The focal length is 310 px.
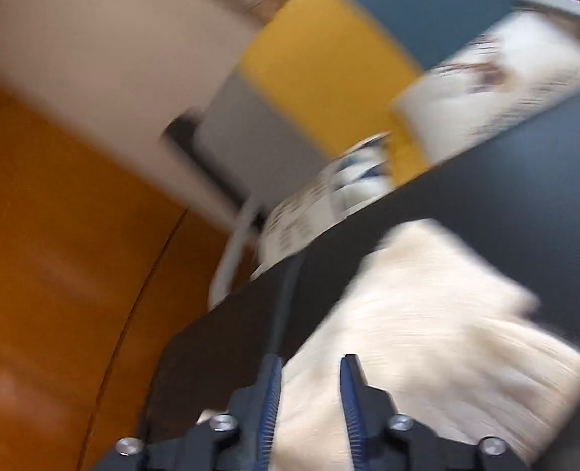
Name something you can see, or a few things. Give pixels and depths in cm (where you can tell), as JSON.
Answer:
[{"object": "wooden wall panel", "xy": [11, 281]}, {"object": "sweater", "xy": [422, 341], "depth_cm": 22.2}]

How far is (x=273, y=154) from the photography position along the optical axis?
1.074 metres

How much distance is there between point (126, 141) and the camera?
1511 mm

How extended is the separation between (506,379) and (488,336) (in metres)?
0.035

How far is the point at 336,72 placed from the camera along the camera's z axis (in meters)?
0.809

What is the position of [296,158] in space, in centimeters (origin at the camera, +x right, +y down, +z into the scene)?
(1.9, -26.5, 104.6)

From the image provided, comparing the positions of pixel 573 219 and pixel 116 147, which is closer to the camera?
pixel 573 219

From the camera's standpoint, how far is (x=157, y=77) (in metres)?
1.227

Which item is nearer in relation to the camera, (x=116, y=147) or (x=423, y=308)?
(x=423, y=308)

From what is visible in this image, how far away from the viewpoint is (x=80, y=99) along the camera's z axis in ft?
4.325

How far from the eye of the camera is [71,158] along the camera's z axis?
137.4 centimetres

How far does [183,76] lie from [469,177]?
51.21 inches

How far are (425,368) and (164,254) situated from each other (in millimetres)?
1515

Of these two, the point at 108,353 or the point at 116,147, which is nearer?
the point at 108,353

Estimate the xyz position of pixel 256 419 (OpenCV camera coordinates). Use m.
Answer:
(-0.011, 0.053, 0.079)

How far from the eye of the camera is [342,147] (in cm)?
95.5

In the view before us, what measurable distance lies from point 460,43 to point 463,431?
852 millimetres

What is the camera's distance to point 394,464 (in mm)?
60
